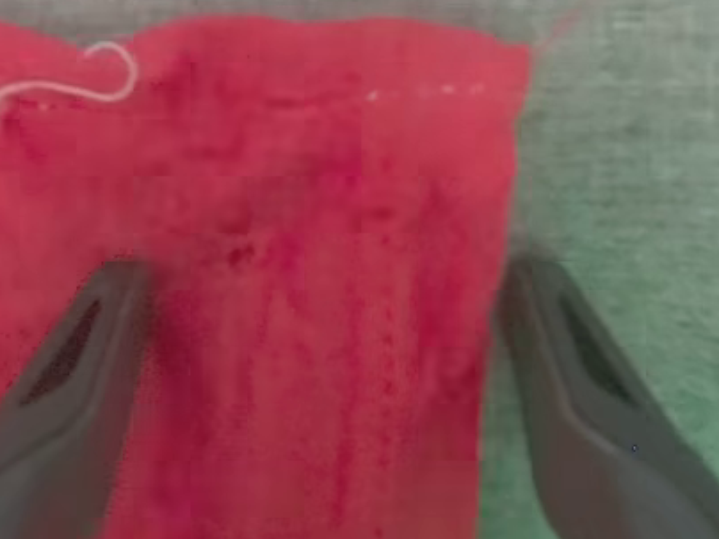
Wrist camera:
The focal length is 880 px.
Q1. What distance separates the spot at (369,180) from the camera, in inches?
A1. 3.8

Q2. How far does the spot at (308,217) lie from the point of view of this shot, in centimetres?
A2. 9.9

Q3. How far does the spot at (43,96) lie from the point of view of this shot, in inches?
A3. 4.0

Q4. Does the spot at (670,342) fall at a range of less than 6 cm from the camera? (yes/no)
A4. no

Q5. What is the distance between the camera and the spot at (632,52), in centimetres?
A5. 10.3

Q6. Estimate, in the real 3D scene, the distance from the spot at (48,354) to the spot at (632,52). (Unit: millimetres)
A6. 73

